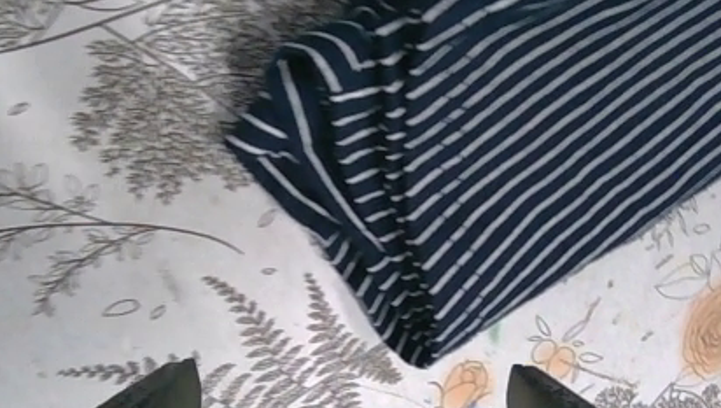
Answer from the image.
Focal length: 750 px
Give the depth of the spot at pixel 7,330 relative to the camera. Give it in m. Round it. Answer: 0.18 m
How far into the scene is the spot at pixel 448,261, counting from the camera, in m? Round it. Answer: 0.20 m
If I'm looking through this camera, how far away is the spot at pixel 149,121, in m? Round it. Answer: 0.18 m
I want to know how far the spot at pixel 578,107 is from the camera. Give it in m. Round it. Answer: 0.21 m
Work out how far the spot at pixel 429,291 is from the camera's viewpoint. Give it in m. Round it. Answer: 0.20 m
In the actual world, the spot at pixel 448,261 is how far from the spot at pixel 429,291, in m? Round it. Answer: 0.01 m
